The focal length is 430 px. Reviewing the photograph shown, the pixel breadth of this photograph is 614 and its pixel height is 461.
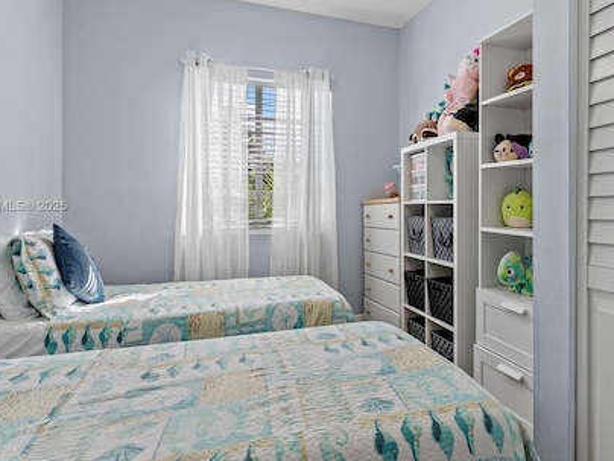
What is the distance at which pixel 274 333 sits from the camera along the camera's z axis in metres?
1.74

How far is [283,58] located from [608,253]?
9.78ft

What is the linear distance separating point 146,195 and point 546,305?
2.87 meters

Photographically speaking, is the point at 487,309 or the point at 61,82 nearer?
the point at 487,309

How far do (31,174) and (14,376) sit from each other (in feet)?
5.41

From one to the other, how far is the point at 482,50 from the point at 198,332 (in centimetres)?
204

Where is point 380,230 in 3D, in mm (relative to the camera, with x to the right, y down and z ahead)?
(607, -5, 3429)

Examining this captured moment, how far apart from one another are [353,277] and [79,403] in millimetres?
2835

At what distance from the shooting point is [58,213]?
3.23 m

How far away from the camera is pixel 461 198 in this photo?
7.65 feet

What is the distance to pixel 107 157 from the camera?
334 cm

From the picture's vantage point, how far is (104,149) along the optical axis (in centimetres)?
333

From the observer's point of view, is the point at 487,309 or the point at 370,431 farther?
the point at 487,309

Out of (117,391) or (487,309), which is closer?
(117,391)

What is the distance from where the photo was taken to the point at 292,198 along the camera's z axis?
3.65 m

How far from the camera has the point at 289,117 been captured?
3.61 metres

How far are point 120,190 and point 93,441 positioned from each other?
2.63 m

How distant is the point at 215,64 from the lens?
3.43 m

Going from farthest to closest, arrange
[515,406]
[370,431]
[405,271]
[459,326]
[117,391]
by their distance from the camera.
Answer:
[405,271], [459,326], [515,406], [117,391], [370,431]

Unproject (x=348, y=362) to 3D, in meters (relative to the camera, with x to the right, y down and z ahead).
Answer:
(0.14, 0.41, 1.38)

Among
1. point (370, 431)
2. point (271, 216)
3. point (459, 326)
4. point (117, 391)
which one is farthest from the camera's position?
point (271, 216)

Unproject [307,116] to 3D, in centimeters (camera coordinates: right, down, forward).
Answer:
(2, -96, 362)

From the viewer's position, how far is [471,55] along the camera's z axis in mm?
2400
